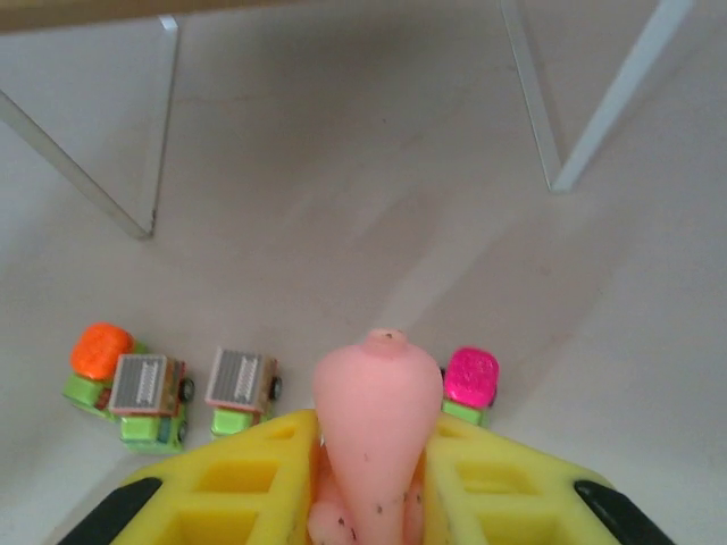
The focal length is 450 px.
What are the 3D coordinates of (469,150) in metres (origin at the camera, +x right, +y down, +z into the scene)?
(0.076, -0.086, 0.313)

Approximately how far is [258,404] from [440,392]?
162 millimetres

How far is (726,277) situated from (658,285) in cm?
4.1

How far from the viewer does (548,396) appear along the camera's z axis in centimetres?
24.7

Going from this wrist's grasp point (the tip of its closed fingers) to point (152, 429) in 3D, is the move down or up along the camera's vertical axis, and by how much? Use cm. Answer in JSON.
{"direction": "down", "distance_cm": 4.7}

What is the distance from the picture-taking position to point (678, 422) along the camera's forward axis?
0.24 meters

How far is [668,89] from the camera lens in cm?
32.2

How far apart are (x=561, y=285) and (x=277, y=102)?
0.24m

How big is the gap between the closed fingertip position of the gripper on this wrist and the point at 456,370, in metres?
0.14

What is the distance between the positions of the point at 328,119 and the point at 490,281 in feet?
0.55

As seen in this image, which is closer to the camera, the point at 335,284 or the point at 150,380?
the point at 150,380

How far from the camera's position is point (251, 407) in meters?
0.22

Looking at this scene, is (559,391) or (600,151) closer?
(559,391)

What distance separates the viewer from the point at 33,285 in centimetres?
29.4

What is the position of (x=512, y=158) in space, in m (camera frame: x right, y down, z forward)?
(0.105, -0.079, 0.308)

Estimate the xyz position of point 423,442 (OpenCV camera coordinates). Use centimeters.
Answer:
(1.0, 2.9, 7.5)

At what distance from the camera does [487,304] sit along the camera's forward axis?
26.9 cm

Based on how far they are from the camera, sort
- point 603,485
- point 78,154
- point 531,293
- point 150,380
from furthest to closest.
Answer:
point 78,154, point 531,293, point 150,380, point 603,485

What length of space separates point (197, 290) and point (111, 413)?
8.5cm

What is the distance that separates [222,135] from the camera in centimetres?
33.2

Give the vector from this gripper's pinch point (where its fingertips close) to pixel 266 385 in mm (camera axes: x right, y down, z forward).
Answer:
(-51, 26, 141)

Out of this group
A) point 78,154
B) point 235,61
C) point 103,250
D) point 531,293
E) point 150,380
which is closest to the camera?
point 150,380

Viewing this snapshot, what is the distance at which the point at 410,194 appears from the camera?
0.30 meters

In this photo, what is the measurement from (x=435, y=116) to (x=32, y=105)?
32.2 centimetres

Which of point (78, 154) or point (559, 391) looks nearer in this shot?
point (559, 391)

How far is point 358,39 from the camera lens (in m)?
0.36

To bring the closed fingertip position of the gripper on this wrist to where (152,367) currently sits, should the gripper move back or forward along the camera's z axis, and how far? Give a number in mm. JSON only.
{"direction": "forward", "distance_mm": 136}
